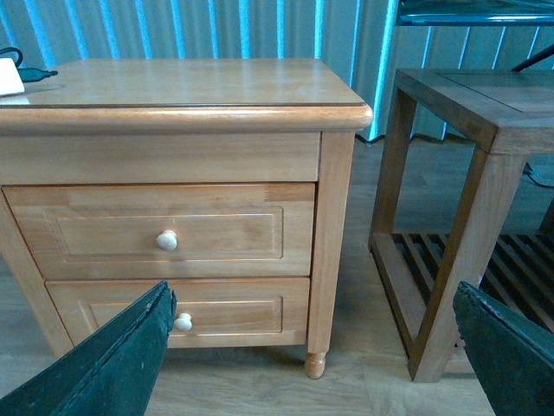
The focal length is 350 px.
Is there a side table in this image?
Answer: yes
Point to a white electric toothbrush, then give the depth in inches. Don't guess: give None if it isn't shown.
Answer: None
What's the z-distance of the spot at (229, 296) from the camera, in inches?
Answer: 19.6 inches
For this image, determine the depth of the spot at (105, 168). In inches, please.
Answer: 15.3 inches
